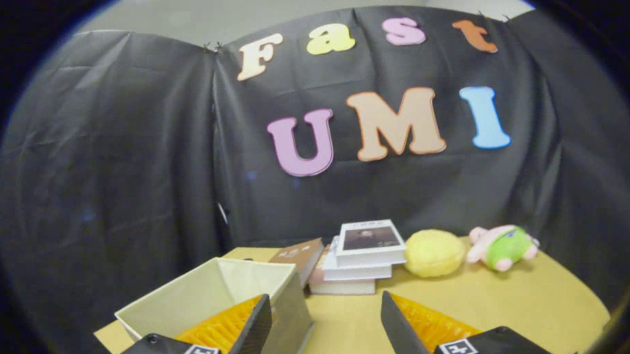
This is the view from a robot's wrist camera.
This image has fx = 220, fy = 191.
Input: Which has more distance from the camera: the spot at (293, 300) or the spot at (441, 244)?
Output: The spot at (441, 244)
Input: Which has more distance from the camera: the spot at (177, 270) or the spot at (230, 66)?
Output: The spot at (230, 66)
Input: Which has more distance from the camera: the spot at (328, 326) or the spot at (219, 165)?
Output: The spot at (219, 165)
Input: how far away is the spot at (504, 186) from the camera in this shot
Output: 70.8 centimetres
Input: Next, the distance between the spot at (219, 165) and the spot at (230, 66).
Output: 74.4 centimetres
